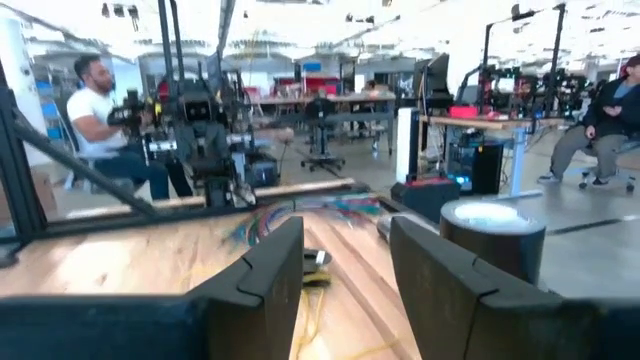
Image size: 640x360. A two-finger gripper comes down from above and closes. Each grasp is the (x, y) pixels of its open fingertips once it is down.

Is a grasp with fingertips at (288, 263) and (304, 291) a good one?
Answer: No

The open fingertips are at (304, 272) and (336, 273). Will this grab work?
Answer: Yes

